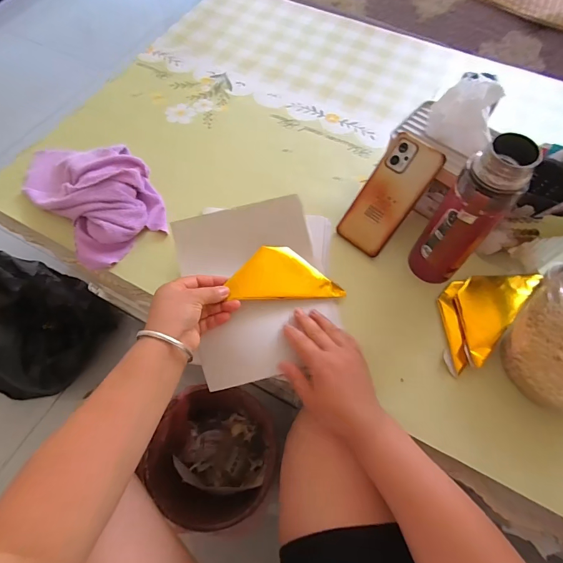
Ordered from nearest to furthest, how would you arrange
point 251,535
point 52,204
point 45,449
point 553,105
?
point 45,449 < point 52,204 < point 553,105 < point 251,535

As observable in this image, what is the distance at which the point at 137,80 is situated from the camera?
70.5cm

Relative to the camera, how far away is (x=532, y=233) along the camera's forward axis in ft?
1.503

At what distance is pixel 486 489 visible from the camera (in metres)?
0.425

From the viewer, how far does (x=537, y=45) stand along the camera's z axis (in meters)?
1.001

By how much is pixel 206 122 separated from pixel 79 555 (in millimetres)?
637

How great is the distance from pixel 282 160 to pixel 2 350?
0.745 m

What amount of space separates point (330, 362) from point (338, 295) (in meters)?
0.126

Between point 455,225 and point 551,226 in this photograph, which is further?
point 551,226

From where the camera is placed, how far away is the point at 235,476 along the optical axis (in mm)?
709

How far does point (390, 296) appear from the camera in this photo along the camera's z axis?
0.518m

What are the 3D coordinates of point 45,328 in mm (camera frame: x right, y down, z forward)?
(-552, 110, 845)

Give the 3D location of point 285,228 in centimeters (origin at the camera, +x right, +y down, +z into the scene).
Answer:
(0.6, -7.6, 51.7)

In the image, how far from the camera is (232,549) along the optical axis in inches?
29.98

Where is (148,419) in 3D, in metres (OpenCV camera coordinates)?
(-0.134, 0.139, 0.365)

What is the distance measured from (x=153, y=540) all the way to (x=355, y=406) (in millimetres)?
294

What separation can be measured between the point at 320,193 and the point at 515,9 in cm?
89.8

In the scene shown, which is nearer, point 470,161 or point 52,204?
point 470,161

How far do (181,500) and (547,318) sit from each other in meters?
0.617

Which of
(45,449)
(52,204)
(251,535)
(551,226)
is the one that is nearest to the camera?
(45,449)

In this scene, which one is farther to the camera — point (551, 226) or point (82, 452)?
point (551, 226)

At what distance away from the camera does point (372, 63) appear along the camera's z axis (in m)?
0.737

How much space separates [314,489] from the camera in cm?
40.9
